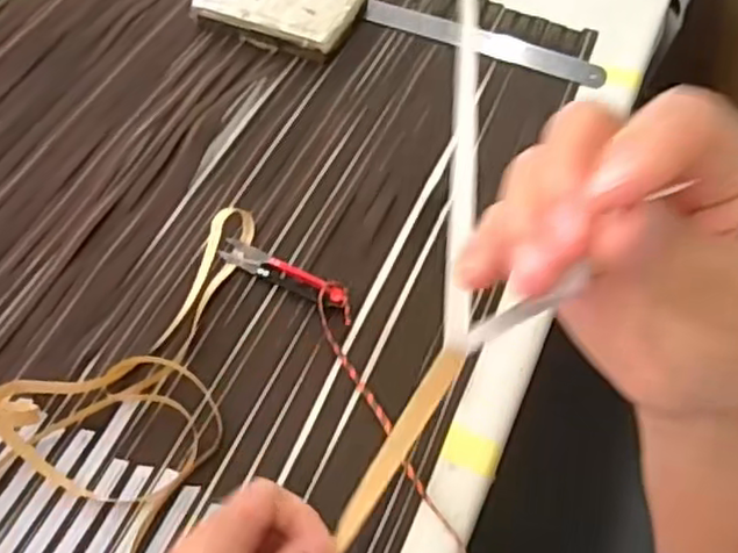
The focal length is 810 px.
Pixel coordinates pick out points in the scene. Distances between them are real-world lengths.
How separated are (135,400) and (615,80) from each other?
0.507 m

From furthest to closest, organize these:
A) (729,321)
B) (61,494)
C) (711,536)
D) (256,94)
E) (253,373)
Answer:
1. (256,94)
2. (253,373)
3. (61,494)
4. (711,536)
5. (729,321)

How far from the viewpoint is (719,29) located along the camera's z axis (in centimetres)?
163.5

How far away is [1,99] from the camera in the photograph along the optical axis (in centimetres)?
69.2

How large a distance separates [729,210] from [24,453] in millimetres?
441

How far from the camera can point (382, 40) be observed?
762mm

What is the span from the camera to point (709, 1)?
1629 mm

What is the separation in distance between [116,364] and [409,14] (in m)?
0.440

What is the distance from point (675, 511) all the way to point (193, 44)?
60.5 centimetres

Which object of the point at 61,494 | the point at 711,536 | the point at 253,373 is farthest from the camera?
the point at 253,373

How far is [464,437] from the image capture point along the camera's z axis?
1.724 ft

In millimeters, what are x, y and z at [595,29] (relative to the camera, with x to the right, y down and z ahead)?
(217, -236, 777)

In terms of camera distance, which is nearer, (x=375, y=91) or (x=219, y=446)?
(x=219, y=446)

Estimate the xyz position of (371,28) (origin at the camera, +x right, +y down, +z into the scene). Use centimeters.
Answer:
(0.2, -23.7, 77.1)

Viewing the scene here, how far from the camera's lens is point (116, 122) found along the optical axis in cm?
68.6

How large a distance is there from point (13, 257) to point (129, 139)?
0.456 ft

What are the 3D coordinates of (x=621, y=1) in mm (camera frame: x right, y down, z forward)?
(248, -271, 800)

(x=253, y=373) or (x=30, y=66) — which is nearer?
(x=253, y=373)

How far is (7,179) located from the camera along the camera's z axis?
0.646 meters

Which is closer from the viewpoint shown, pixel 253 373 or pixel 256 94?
pixel 253 373

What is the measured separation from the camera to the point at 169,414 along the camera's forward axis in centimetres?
52.7

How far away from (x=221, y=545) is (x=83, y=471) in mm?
219

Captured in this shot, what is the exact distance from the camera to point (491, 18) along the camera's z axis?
0.788 metres
